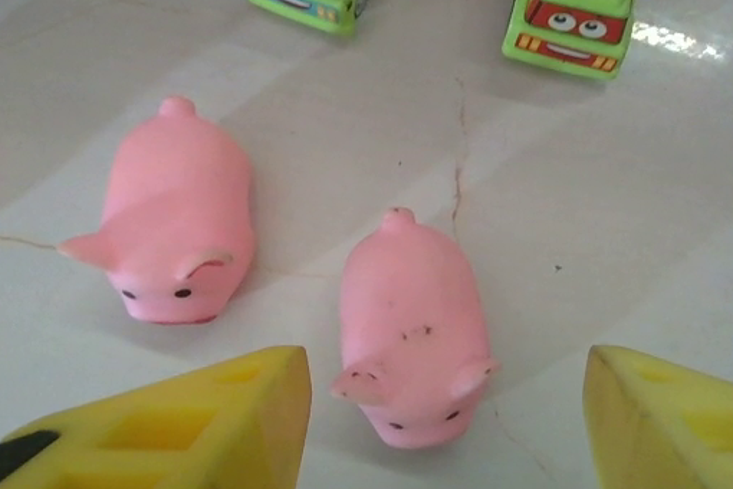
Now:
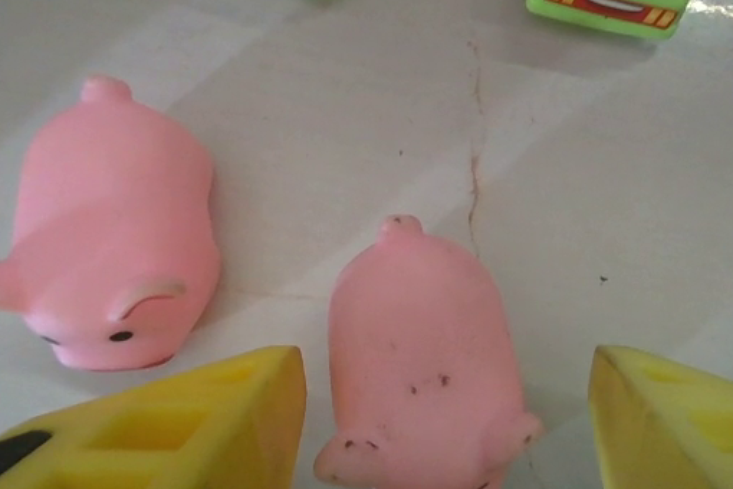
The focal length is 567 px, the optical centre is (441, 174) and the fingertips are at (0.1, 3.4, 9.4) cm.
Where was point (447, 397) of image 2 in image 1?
[430, 343]
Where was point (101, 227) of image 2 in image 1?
[173, 209]
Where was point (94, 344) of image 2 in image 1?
[161, 298]
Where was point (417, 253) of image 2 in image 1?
[410, 237]
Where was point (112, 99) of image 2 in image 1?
[182, 114]
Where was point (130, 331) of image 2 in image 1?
[189, 289]
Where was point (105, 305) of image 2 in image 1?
[174, 267]
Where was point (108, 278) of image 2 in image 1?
[177, 247]
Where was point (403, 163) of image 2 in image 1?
[401, 171]
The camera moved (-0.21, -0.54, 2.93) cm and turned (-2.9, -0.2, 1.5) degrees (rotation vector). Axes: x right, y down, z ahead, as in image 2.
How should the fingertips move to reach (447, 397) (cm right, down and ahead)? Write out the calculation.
Match in image 1: (430, 343)
Lens distortion: small
Corrected for the turn = (430, 343) rotated by (2.9, 0.2, -1.5) degrees = (436, 312)
Parallax in y = 312 - 397 = -85 px
Pixels from centre = 312 - 174 = 138 px
Depth = (focal length · move down - pixels from centre · move ahead) / parallax = (567 · (-0.54) - 138 · 2.93) / (-85) = (-306.18 - 404.34) / (-85) = -710.52 / (-85) = 8.4 cm
Right of the camera = (x - centre x) · depth / focal length = (447 - 441) · 8.4 / 567 = 0.1 cm
Down from the camera = (y - centre y) · depth / focal length = (397 - 174) · 8.4 / 567 = 3.3 cm
From the fingertips = (right, down, depth) - fingertips = (0.1, 3.3, 8.4) - (0.1, 3.4, 9.4) = (0.0, -0.1, -1.0) cm
Between the fingers? yes
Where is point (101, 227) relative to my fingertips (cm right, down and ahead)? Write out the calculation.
Match in image 1: (173, 209)
Lens distortion: small
Corrected for the turn = (173, 209) rotated by (2.9, 0.2, -1.5) degrees = (177, 187)
Parallax in x = 177 - 101 = 76 px
Pixels from centre = 177 - 441 = -264 px
Depth = (focal length · move right - pixels from centre · move ahead) / parallax = (567 · (-0.21) - (-264) · 2.93) / 76 = (-119.07 - (-773.52)) / 76 = 654.45 / 76 = 8.6 cm
Right of the camera = (x - centre x) · depth / focal length = (101 - 441) · 8.6 / 567 = -5.2 cm
Down from the camera = (y - centre y) · depth / focal length = (227 - 174) · 8.6 / 567 = 0.8 cm
From the fingertips = (right, down, depth) - fingertips = (-5.2, 0.8, 8.6) - (0.1, 3.4, 9.4) = (-5.3, -2.6, -0.8) cm
Between the fingers? no
